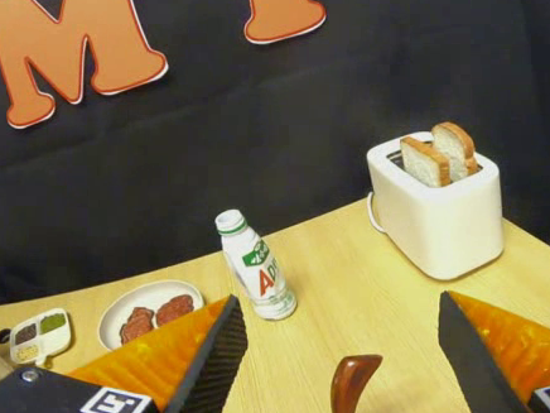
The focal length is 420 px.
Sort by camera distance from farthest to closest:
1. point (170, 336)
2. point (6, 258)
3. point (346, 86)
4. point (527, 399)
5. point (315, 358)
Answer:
point (6, 258)
point (346, 86)
point (315, 358)
point (170, 336)
point (527, 399)

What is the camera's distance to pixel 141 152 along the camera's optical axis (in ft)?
2.52

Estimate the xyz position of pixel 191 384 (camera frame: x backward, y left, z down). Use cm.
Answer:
(-10.0, 2.4, 5.7)

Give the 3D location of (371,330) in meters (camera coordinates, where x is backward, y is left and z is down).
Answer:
(-0.484, -0.115, 0.184)

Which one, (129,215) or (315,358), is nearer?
(315,358)

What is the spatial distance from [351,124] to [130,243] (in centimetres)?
56.8

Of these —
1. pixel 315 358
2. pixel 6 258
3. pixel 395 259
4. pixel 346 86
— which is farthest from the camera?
pixel 6 258

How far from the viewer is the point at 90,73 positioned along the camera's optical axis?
67.2 cm

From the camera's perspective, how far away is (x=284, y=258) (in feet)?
2.30

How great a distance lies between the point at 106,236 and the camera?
85.0cm

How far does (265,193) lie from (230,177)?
86 mm

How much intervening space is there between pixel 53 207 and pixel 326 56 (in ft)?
2.26

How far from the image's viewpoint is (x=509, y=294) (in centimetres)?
42.8

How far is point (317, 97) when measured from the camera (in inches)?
30.06

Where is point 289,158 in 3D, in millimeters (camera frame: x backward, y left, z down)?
(-822, -30, -111)

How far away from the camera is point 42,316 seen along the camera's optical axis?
2.391 ft

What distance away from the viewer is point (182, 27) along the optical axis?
2.149 ft

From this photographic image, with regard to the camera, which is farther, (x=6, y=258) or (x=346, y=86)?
(x=6, y=258)

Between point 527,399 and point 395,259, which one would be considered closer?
point 527,399

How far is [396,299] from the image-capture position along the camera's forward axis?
0.51 meters

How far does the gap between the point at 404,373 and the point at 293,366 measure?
0.456 ft

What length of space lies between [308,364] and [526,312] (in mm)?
268

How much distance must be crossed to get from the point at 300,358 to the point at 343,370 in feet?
0.90
